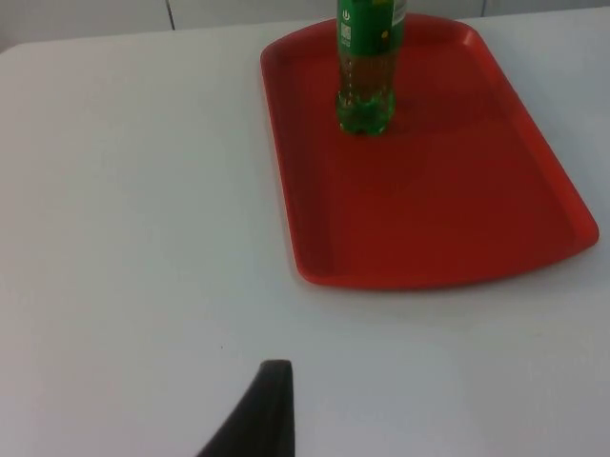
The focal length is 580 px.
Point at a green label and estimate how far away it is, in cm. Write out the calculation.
Location: (369, 24)
Edge pixels: (337, 28), (403, 28)
Apparent span = 403 - 337 = 66 px
Actual span ≈ 5.6 cm
Distance = focal length * actual span / apparent span = 580 * 5.6 / 66 = 49.2 cm
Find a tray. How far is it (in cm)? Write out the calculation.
Location: (458, 197)
Edge pixels: (280, 173), (537, 128)
Apparent span = sqrt((537 - 280)^2 + (173 - 128)^2) = 261 px
Actual span ≈ 25.7 cm
Distance = focal length * actual span / apparent span = 580 * 25.7 / 261 = 57.1 cm
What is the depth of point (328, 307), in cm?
46.1
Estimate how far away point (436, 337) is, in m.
0.443
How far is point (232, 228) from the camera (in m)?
0.516
